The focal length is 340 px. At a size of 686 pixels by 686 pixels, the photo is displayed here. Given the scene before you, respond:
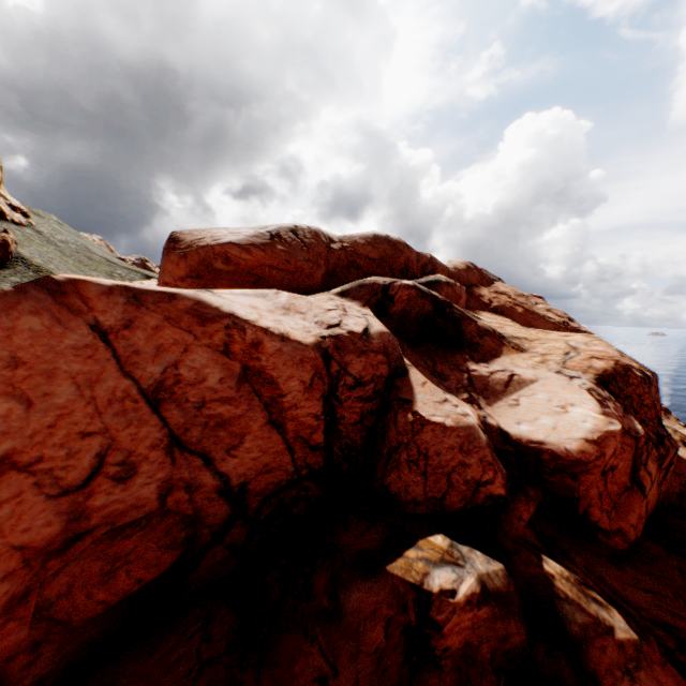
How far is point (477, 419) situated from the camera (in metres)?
15.6

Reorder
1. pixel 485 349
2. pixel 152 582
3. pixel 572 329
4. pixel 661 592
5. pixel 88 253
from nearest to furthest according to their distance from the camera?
pixel 152 582 → pixel 661 592 → pixel 485 349 → pixel 572 329 → pixel 88 253

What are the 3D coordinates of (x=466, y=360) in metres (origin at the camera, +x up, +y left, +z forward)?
(-1.03, -7.21, 19.98)

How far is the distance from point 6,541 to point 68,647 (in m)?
3.61

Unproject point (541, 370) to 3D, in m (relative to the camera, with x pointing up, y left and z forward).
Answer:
(-1.59, -11.55, 19.92)

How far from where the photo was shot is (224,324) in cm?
1352

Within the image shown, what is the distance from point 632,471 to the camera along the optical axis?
54.7 feet

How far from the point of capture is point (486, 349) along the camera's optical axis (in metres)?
21.5

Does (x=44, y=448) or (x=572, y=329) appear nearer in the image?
(x=44, y=448)

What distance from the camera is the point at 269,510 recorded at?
47.2ft

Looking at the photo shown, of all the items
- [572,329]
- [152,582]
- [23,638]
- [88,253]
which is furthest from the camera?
[88,253]

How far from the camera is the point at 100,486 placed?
10.7 metres

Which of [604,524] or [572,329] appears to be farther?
[572,329]

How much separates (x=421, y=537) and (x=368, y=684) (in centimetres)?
420

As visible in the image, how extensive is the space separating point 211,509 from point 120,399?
211 inches

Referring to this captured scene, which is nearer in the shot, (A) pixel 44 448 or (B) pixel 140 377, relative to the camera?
(A) pixel 44 448

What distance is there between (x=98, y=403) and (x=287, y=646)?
9157 millimetres

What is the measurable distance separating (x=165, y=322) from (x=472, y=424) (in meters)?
12.8

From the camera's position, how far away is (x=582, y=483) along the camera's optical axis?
48.0 ft

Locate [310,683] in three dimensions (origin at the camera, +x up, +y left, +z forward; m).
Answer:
(-9.01, 0.87, 9.09)

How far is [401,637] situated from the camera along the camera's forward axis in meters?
10.4

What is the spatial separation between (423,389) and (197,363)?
32.5ft

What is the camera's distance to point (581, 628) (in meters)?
10.8
